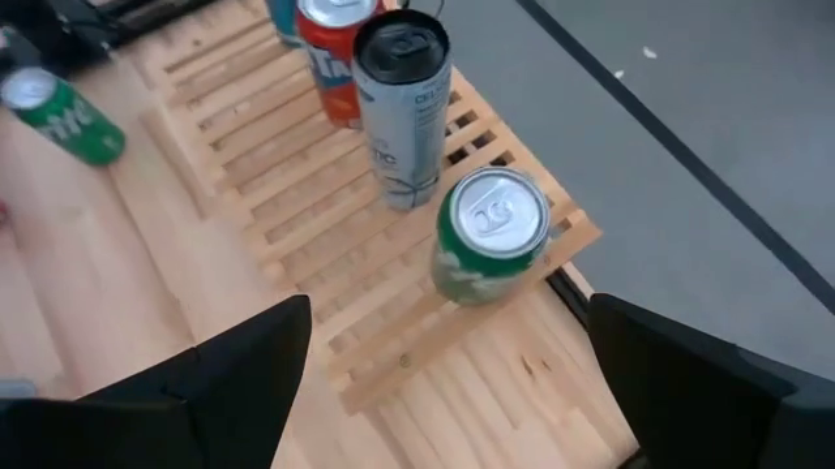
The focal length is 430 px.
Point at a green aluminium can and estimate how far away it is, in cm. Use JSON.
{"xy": [42, 98], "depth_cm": 46.0}
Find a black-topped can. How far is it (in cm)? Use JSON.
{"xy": [401, 64], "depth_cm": 22.6}
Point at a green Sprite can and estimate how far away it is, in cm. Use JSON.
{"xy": [493, 215], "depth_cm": 20.2}
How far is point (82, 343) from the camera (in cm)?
49.2
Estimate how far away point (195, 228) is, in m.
0.540
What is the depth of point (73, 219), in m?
0.545
